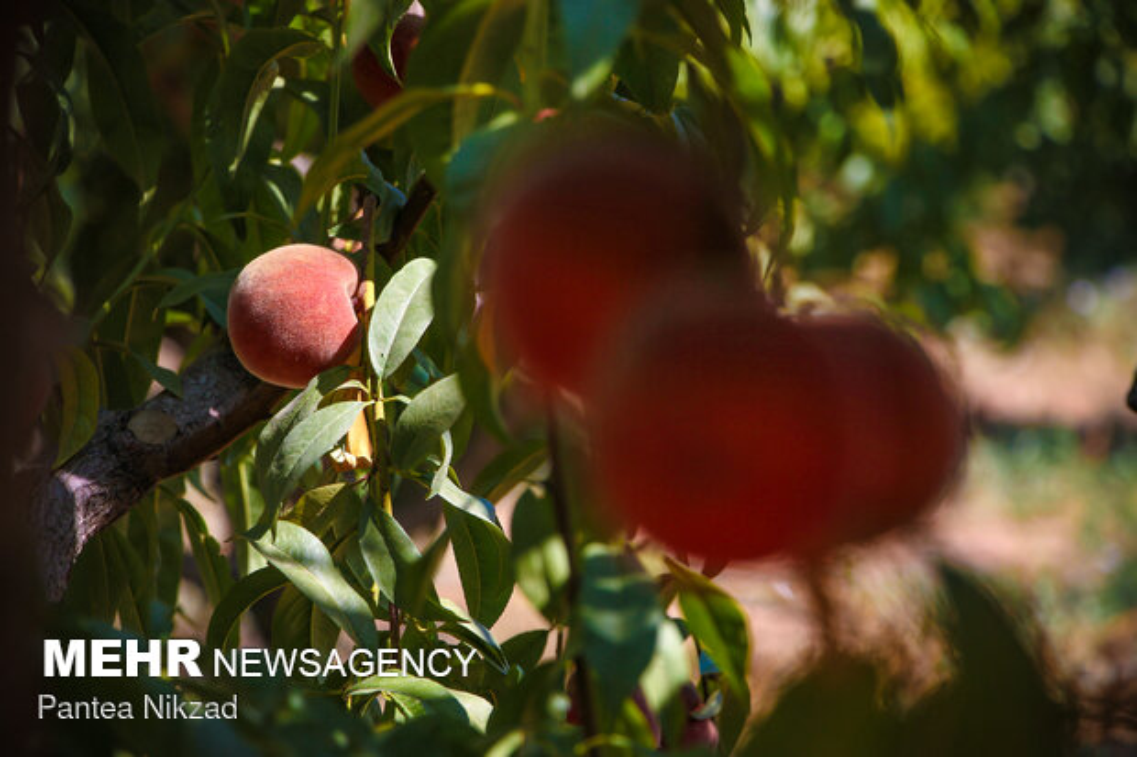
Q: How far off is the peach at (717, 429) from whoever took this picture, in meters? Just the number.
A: 0.566
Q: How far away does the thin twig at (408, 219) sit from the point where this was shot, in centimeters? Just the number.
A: 96.9
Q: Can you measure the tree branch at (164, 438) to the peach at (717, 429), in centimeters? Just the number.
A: 47.8
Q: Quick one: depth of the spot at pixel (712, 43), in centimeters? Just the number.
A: 67.9
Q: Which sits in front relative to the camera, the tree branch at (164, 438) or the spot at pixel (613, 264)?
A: spot at pixel (613, 264)
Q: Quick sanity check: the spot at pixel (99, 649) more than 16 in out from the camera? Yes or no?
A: yes
